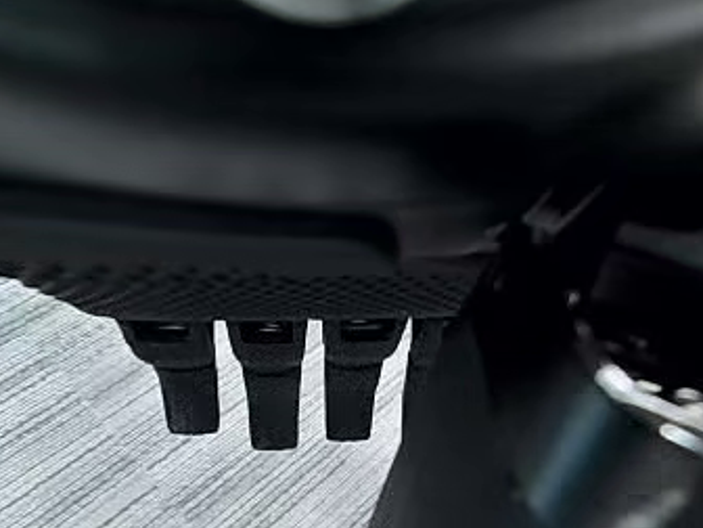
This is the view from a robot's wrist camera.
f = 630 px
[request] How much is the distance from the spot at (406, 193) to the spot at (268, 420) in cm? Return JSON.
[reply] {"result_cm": 10.8}
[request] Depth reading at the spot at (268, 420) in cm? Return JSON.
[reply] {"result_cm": 15.8}
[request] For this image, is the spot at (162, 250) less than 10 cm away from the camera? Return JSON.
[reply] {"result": true}
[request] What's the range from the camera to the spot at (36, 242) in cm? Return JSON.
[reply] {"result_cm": 7.1}
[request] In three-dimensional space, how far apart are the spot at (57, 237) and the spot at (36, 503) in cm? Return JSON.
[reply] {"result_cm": 58.0}
